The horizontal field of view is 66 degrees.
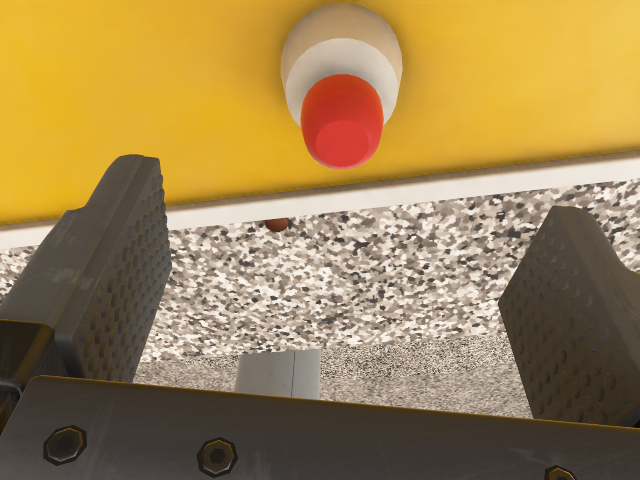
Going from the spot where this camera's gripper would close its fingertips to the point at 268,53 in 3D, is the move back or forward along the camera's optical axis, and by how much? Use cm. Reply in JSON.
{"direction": "forward", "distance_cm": 8.1}

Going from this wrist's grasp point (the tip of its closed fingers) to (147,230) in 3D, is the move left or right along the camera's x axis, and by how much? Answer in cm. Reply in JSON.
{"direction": "left", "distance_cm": 4.6}

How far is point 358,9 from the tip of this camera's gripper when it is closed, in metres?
0.110

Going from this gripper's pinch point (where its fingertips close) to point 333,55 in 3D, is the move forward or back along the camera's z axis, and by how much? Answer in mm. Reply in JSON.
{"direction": "forward", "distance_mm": 50}

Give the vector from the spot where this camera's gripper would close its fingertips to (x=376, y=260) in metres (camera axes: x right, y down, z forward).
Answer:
(0.034, 0.015, 0.229)

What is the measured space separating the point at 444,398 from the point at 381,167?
69.05 inches

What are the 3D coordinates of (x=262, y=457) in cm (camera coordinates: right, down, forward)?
(-0.7, 2.6, 6.0)

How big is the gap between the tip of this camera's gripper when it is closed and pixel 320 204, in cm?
12.7

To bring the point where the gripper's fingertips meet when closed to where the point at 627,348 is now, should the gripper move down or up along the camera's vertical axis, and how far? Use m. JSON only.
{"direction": "down", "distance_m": 0.020}

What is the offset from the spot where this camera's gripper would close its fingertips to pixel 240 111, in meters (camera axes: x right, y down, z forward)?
(-0.045, -0.060, 0.100)

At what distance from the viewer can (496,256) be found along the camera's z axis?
355 mm

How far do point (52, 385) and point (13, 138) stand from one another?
226mm

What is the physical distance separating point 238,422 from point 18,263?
37.8cm

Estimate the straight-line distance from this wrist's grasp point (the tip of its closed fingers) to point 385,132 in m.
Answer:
0.119

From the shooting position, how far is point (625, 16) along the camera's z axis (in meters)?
0.199

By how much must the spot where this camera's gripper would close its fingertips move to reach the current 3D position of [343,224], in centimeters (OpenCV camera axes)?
(0.9, -1.0, 20.7)

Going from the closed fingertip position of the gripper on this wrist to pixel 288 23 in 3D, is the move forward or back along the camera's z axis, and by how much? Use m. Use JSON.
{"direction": "forward", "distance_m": 0.073}

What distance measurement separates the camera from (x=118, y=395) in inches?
2.50

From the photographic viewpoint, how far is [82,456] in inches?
2.26

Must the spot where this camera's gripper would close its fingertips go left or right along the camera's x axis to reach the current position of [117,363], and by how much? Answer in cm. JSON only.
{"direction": "left", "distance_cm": 4.8}
